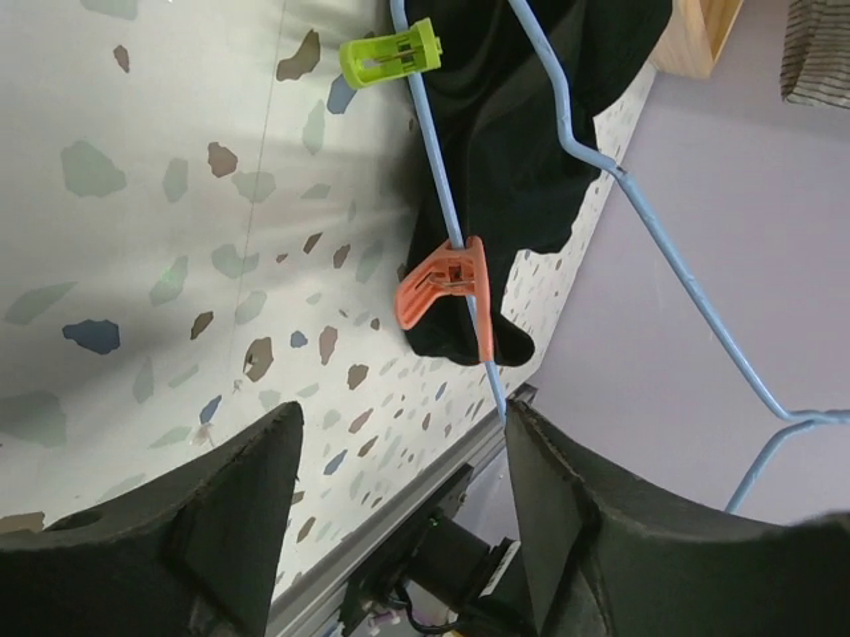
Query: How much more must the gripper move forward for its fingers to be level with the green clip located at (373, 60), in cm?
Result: Still 9.0 cm.
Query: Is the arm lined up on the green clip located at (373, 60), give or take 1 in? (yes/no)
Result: No
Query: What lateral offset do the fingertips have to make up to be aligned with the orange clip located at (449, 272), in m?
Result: 0.015 m right or so.
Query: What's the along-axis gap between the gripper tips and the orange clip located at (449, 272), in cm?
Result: Looks like 6.9 cm.
